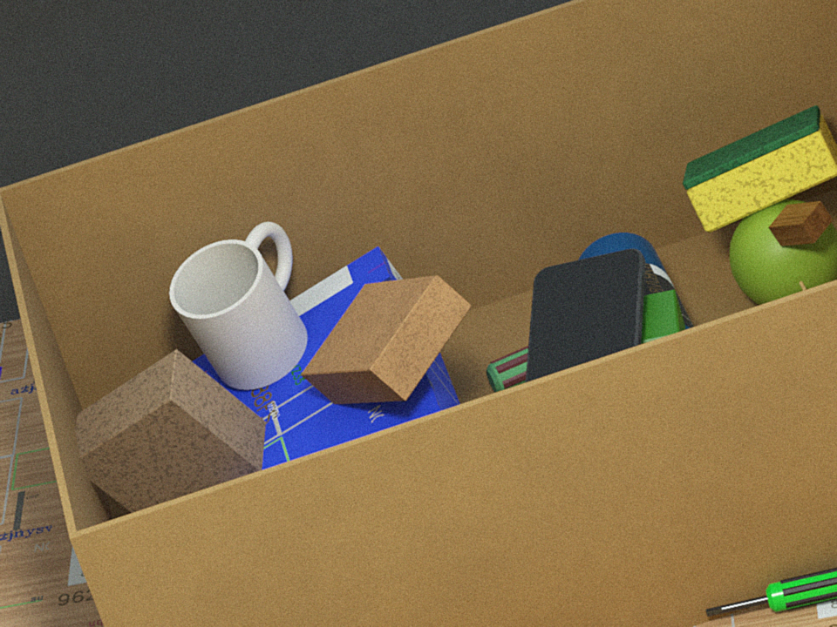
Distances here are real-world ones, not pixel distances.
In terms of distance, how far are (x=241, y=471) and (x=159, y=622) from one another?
22.7cm

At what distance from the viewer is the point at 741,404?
222.0 centimetres

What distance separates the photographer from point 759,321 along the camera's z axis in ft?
7.180

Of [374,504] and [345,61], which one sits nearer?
[374,504]

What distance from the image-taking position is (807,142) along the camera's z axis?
8.157 ft

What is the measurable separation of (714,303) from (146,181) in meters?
0.405

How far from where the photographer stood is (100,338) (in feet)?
8.442

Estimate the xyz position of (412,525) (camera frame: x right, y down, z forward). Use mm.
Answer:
(-3, 128, 2218)

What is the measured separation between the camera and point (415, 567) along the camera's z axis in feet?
7.335

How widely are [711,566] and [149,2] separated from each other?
85.2cm

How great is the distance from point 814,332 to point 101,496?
0.553 metres

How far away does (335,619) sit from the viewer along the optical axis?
2.245 m

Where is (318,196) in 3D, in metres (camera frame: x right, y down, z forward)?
(-0.069, -0.081, 2.547)

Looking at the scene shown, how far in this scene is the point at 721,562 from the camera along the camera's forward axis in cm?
228.5

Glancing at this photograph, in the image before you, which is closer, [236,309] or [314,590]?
[314,590]

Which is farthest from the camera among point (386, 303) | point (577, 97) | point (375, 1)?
point (375, 1)

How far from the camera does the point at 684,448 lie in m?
2.229

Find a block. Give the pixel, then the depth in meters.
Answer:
[800,223], 2.450 meters
